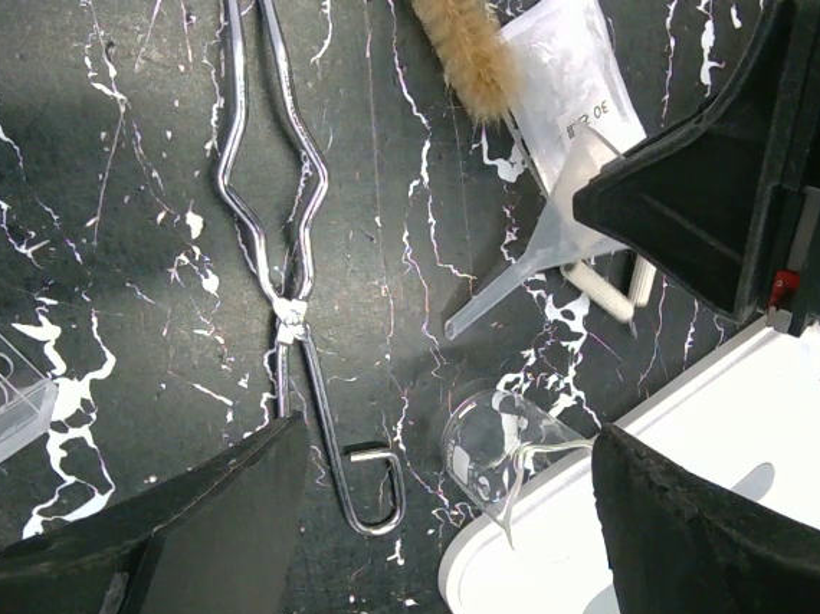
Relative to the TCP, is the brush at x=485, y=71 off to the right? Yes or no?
yes

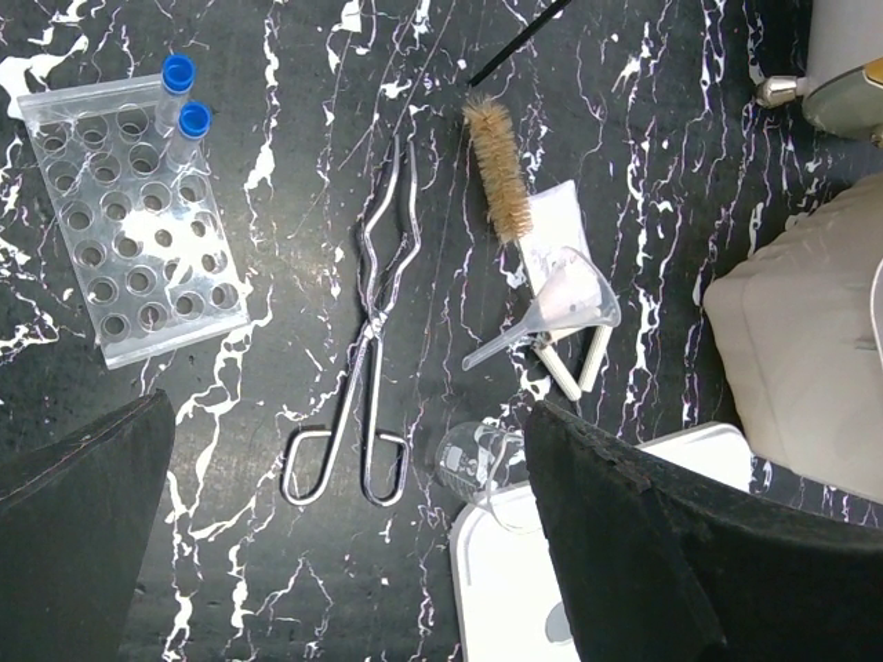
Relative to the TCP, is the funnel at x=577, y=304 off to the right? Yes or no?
yes

